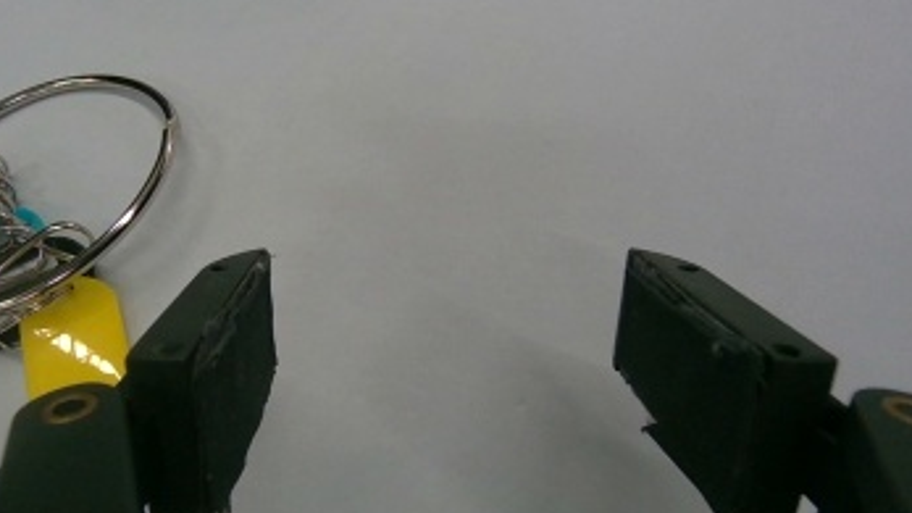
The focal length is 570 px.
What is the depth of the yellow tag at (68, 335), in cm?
12.7
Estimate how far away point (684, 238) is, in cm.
14.0
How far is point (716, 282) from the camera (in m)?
0.083
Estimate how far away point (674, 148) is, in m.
0.153
